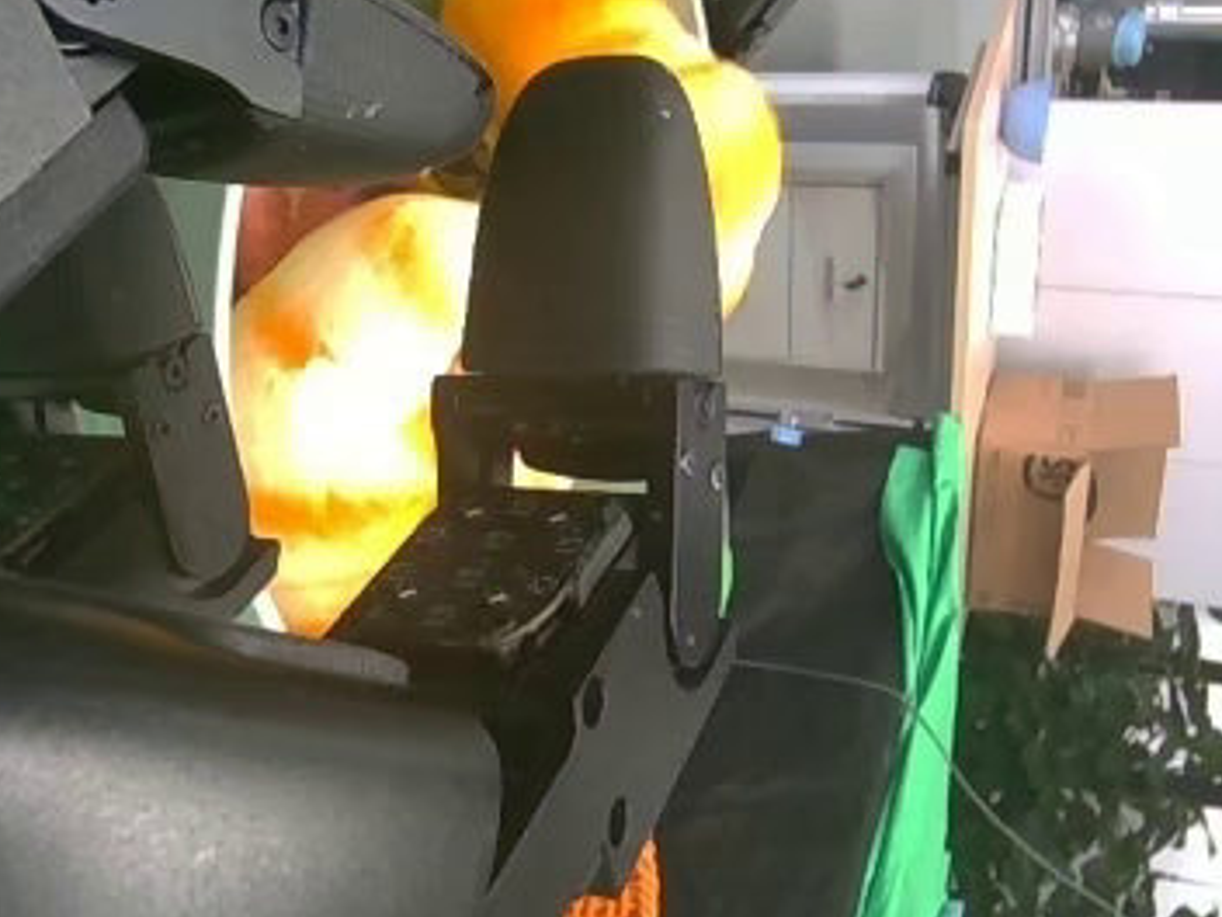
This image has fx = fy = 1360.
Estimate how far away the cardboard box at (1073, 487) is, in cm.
239.2
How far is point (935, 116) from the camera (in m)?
2.09
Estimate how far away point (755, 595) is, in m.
1.20
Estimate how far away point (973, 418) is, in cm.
225.1
